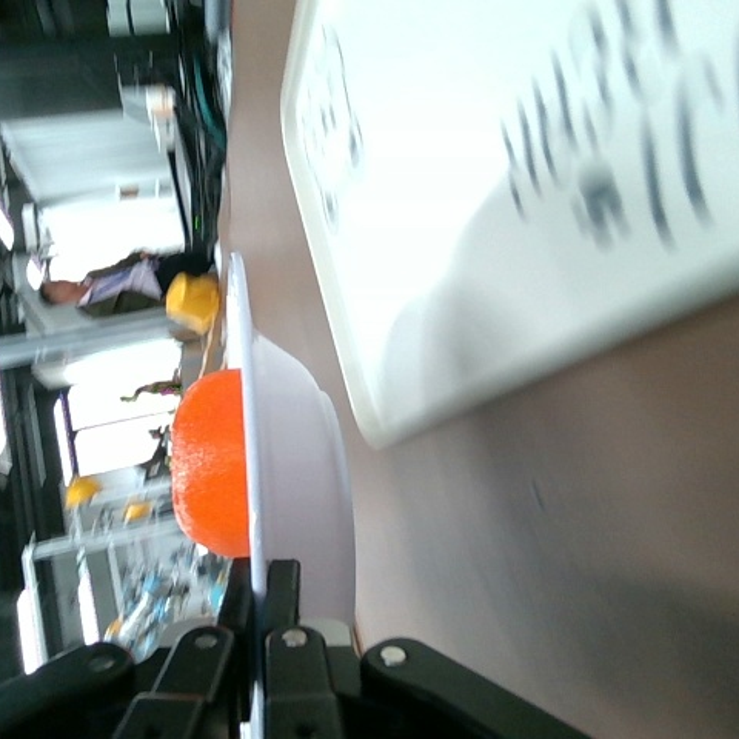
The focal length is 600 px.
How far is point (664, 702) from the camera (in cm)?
19.6
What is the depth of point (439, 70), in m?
0.25
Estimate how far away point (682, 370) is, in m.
0.16
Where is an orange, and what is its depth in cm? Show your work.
Position in the image: (207, 427)
Endpoints: (204, 377), (212, 551)
Span in pixels = √((212 - 204)² + (551 - 377)²) = 174 px
Real span ≈ 6.1 cm
Depth = focal length · real span / span in pixels = 600 · 6.1 / 174 = 21.0 cm
